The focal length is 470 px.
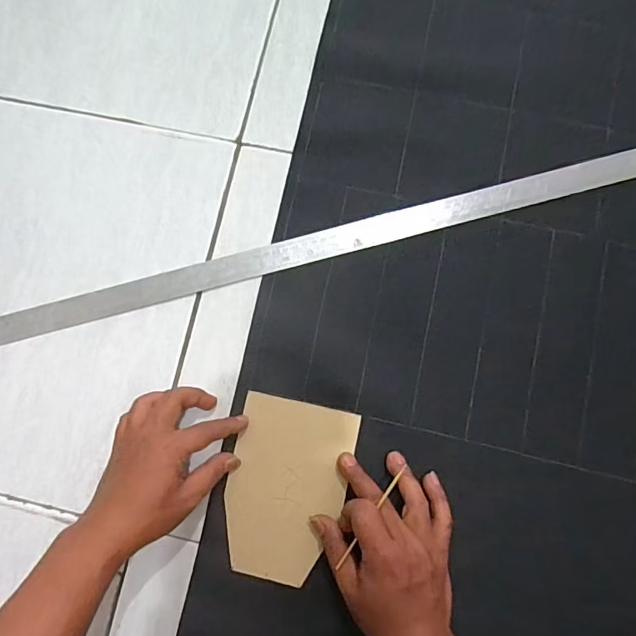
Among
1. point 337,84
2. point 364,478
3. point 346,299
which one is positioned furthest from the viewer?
point 337,84

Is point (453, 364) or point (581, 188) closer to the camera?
point (453, 364)

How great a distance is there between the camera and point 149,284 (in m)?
0.460

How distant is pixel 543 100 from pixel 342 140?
213 mm

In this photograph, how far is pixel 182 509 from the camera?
0.369 metres

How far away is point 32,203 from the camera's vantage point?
476 millimetres

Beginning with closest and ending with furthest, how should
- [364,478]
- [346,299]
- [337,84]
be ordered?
[364,478]
[346,299]
[337,84]

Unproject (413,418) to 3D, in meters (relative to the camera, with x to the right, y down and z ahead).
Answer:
(0.087, 0.096, 0.441)

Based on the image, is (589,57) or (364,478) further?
(589,57)

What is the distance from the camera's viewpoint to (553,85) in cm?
52.4

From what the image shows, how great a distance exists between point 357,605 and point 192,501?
0.158 metres

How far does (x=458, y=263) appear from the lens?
1.581 feet

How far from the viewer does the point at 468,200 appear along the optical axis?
49.5 cm

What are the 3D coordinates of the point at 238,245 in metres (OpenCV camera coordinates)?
(-0.084, -0.073, 0.477)

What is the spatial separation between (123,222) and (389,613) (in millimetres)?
433

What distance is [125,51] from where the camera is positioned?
53.0cm

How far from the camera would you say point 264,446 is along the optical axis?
426 mm

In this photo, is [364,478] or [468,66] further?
[468,66]

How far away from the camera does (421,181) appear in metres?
0.496

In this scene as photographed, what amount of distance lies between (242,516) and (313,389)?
0.132 m

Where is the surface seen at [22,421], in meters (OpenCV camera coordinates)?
(-0.289, 0.101, 0.425)

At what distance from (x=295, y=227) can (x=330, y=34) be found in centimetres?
22.5
